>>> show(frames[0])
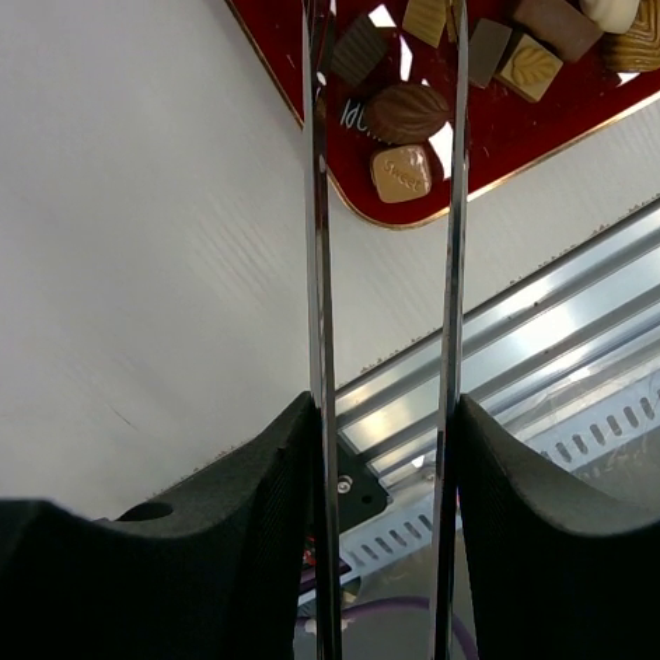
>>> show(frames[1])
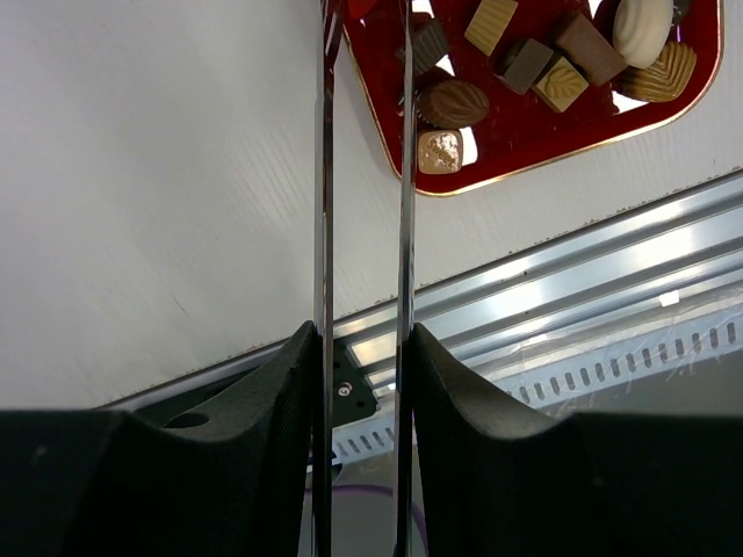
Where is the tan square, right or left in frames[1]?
right
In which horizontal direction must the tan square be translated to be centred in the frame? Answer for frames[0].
left
